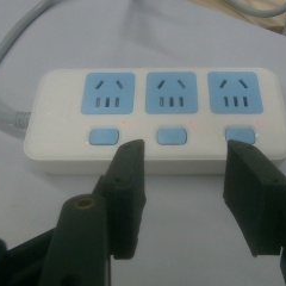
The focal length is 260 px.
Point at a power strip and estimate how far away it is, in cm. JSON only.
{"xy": [157, 123], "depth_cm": 16.3}
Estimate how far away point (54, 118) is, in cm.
16.6
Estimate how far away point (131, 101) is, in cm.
17.0
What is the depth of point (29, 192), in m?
0.175
